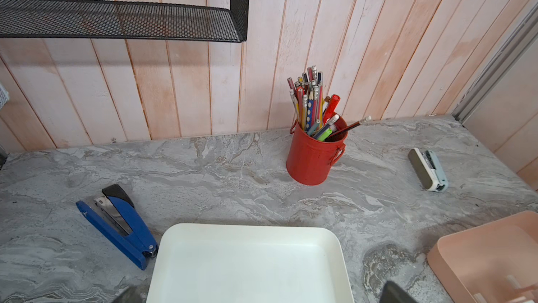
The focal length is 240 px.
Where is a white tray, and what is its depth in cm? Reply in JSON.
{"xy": [251, 298], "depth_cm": 33.9}
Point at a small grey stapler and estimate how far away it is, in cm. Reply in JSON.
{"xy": [423, 159], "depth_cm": 52.9}
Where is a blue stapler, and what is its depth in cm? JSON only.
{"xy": [129, 234], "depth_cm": 36.1}
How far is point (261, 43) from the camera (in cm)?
46.9
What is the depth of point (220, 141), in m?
0.539
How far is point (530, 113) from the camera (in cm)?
59.4
